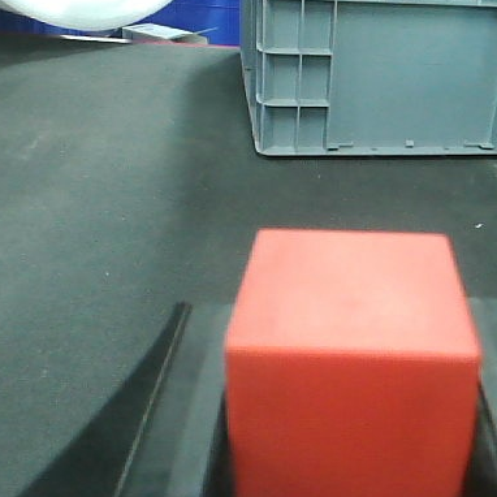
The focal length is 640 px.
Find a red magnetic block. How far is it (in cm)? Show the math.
Location: (354, 346)
Edges: (227, 366), (479, 366)
Span in the image = 479 − 227 = 252 px
Actual span ≈ 3.1 cm
Distance = focal length × actual span ÷ span in the image = 640 × 3.1 ÷ 252 = 7.9 cm
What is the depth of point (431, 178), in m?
0.775
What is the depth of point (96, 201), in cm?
66.8
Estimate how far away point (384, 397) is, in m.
0.081
